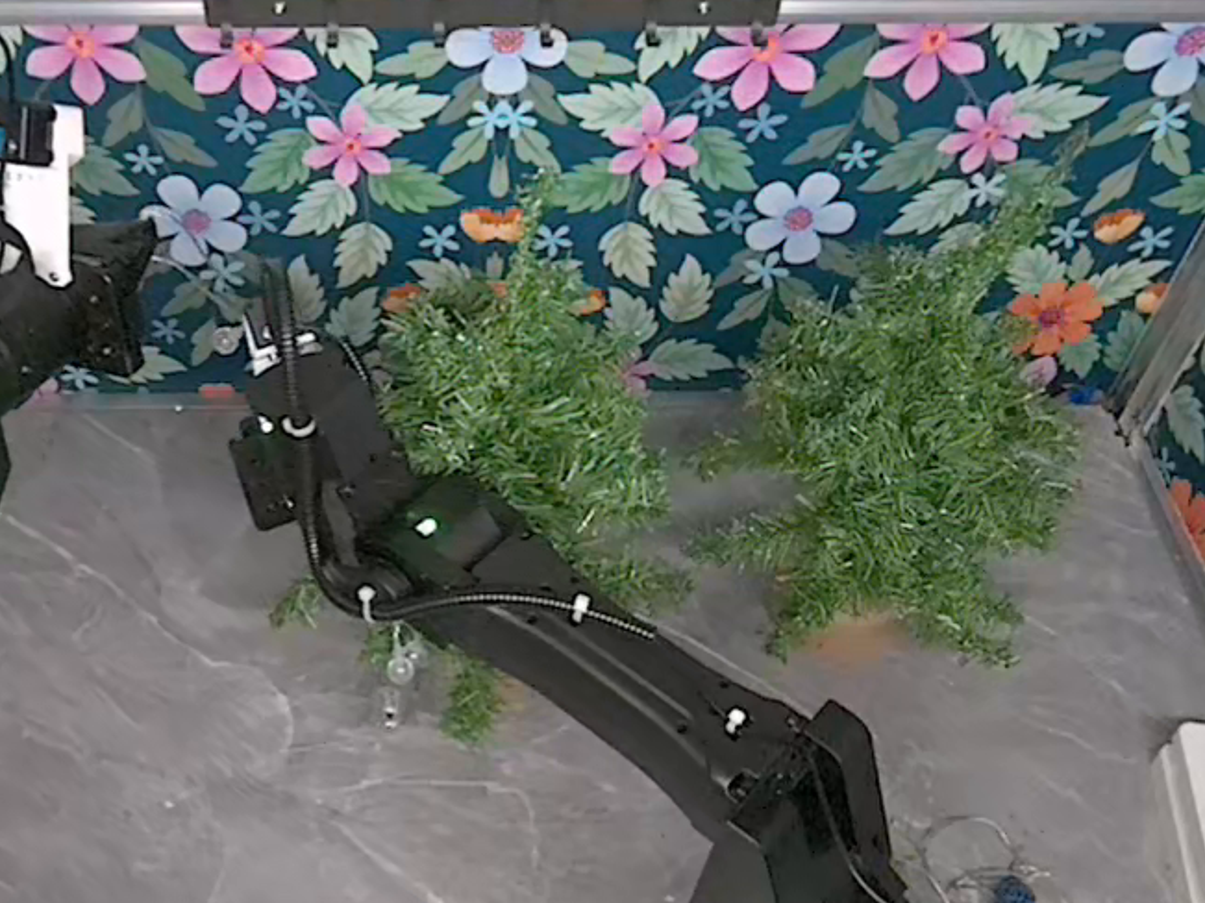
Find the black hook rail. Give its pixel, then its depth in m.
(230, 8), 0.933 m
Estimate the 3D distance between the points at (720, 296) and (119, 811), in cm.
65.9
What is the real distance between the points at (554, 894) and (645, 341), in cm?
51.6
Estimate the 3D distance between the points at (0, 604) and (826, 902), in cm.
69.9
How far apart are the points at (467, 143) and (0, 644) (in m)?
0.54
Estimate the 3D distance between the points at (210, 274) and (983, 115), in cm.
63.7
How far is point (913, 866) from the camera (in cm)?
93.8
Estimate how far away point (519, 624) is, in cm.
68.2
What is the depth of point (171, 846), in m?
0.96
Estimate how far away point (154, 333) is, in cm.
120.6
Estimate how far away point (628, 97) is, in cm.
103.8
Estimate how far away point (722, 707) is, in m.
0.64
